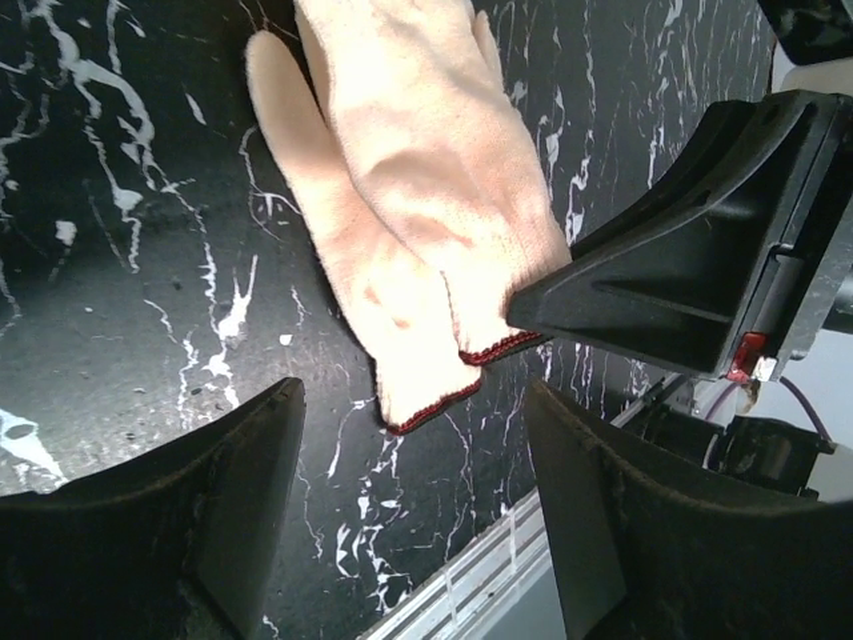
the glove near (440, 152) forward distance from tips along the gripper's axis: 3.7 in
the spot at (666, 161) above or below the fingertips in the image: above
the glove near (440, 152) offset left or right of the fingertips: 0.4 in right
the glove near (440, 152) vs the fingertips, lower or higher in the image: higher
